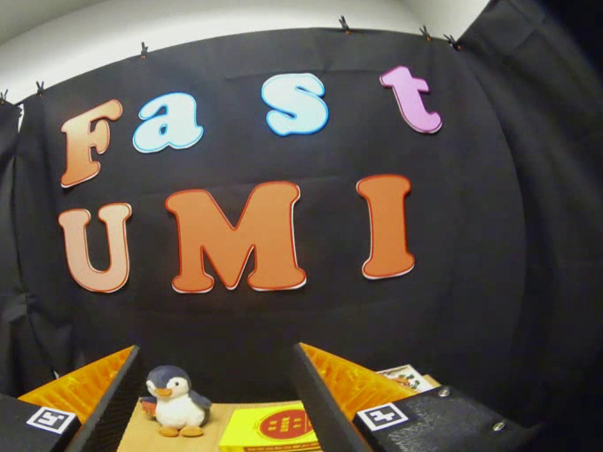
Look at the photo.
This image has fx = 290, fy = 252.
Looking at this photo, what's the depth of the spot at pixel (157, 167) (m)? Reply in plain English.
The distance from the camera to the spot at pixel (157, 167) is 0.750 m.
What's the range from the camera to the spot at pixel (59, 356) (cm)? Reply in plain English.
The spot at pixel (59, 356) sits 69.1 cm from the camera.
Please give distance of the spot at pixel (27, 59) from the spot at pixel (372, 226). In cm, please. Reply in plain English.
A string stretched from the spot at pixel (27, 59) to the spot at pixel (372, 226) would measure 182.3 cm.
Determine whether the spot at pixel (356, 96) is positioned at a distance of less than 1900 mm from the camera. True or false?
true
